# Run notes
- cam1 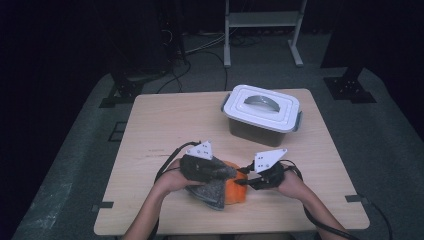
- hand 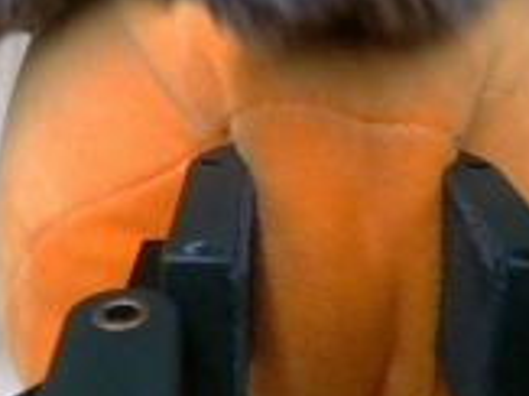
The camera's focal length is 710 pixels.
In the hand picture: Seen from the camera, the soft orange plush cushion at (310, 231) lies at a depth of 8.8 cm.
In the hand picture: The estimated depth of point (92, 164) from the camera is 9.4 cm.
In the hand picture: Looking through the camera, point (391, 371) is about 9.2 cm away.
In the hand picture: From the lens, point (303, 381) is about 9.0 cm away.
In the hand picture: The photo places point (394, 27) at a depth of 10.7 cm.
